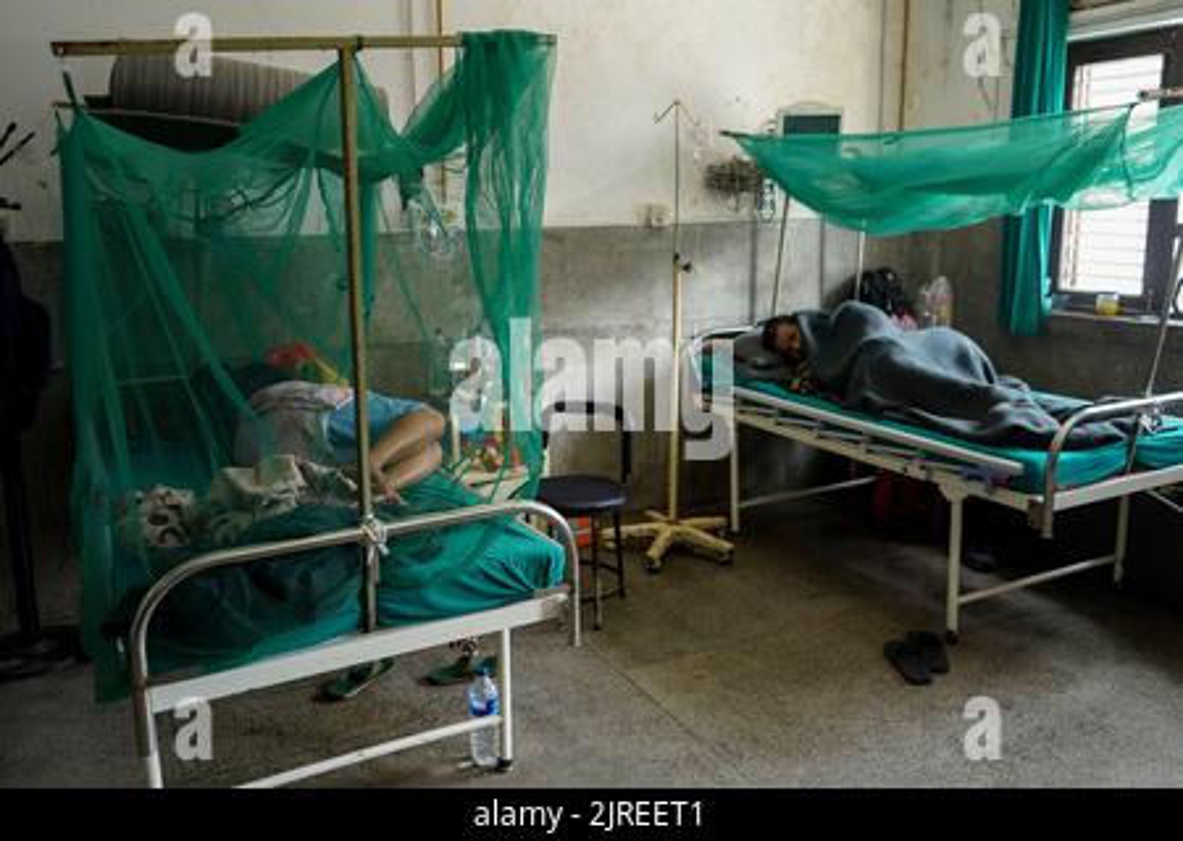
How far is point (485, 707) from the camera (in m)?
2.717
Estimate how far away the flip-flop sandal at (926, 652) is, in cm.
329.3
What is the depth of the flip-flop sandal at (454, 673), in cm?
321.9
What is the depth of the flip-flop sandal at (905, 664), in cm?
323.2
